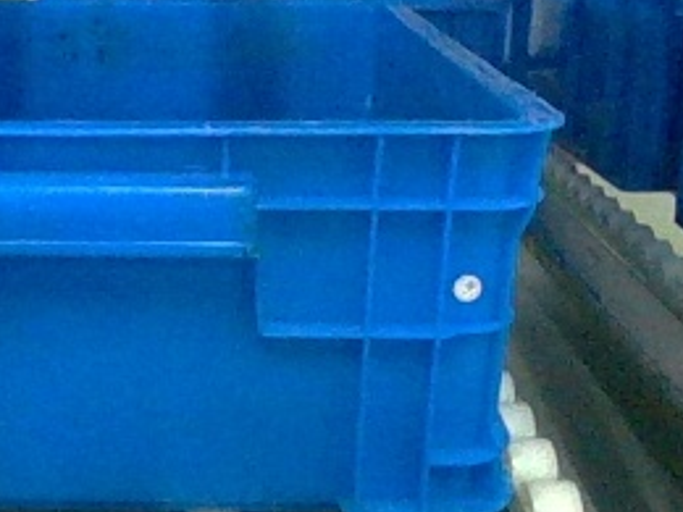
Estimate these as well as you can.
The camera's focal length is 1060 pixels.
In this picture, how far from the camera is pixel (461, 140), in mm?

371 millimeters

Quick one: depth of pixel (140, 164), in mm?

368 millimeters

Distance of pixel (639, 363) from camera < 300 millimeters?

no

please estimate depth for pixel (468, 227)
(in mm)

385 millimeters

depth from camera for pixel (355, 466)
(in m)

0.416 meters

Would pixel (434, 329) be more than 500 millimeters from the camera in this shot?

no

